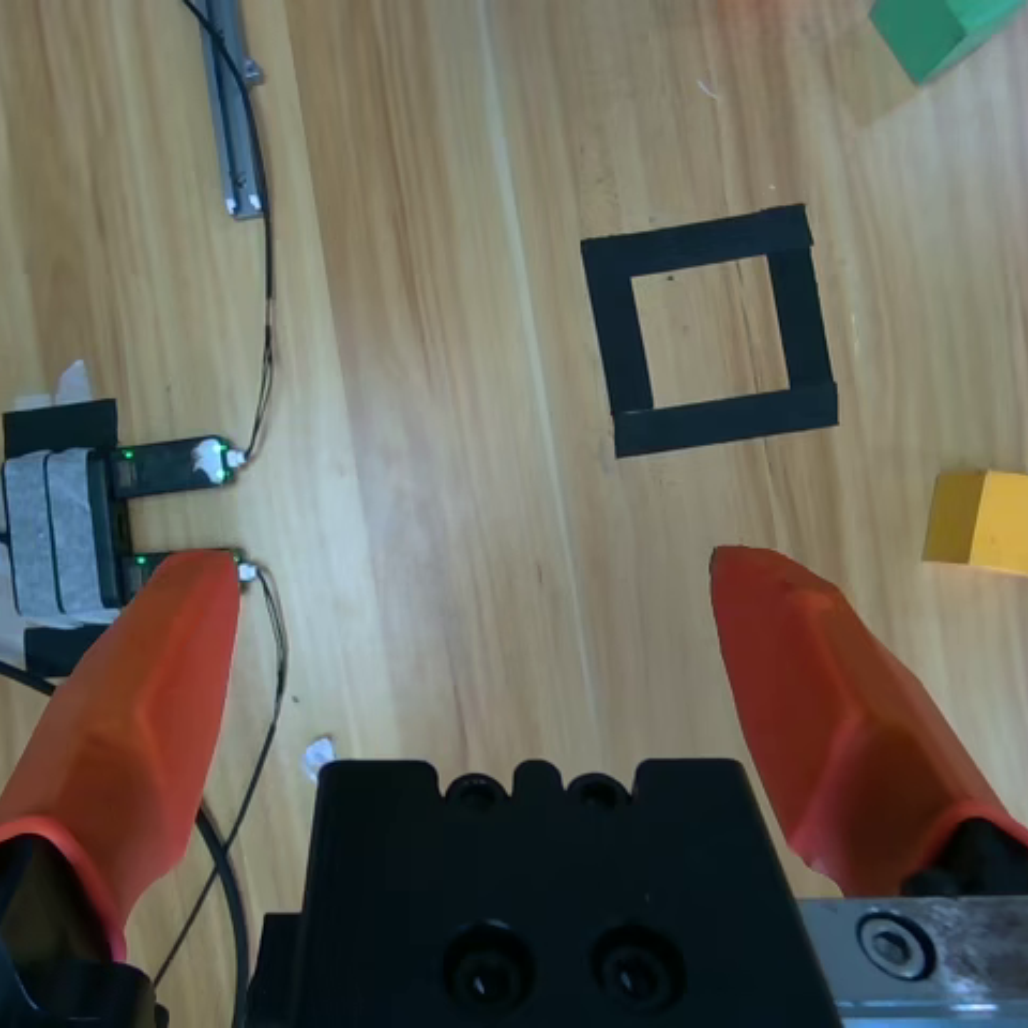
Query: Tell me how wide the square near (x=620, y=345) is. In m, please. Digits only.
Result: 0.101
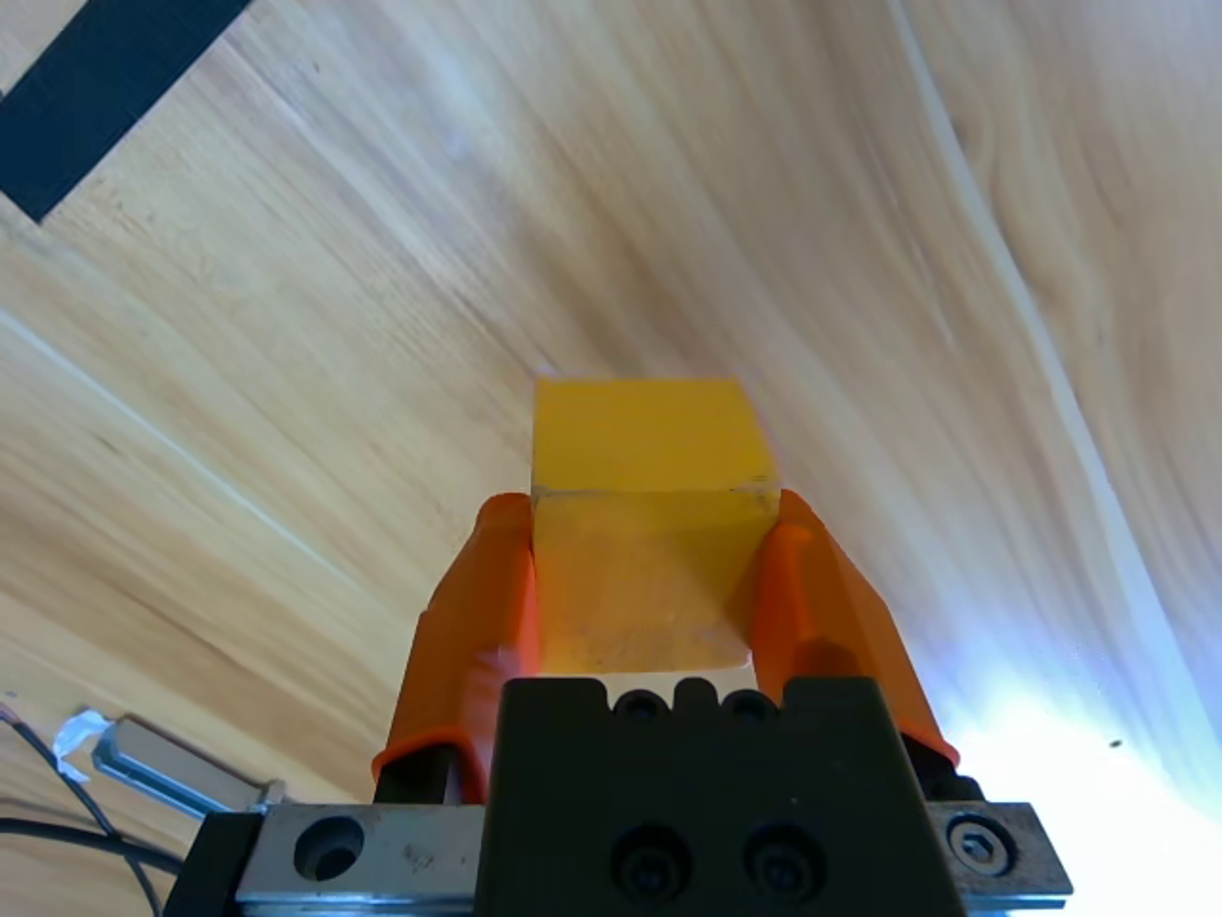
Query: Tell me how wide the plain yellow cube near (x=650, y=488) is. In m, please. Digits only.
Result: 0.040
